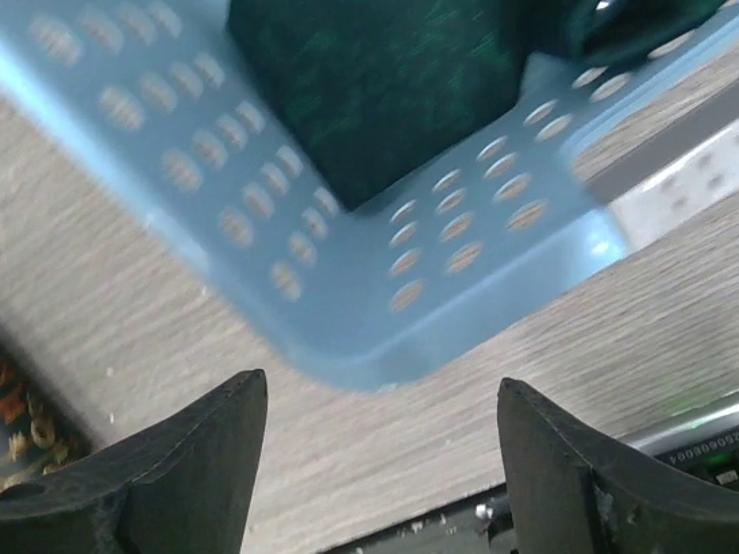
<question>What side-to-side motion aligns the claw with the fabric at (388, 74)?</question>
<answer>Right by 0.1 inches</answer>
<question>How far off is the blue basket at (376, 293) from the hand's fingertips?</question>
<answer>1.1 inches</answer>
<question>how much further does the gripper need to advance to be level with the fabric at (388, 74)</question>
<answer>3.2 inches</answer>
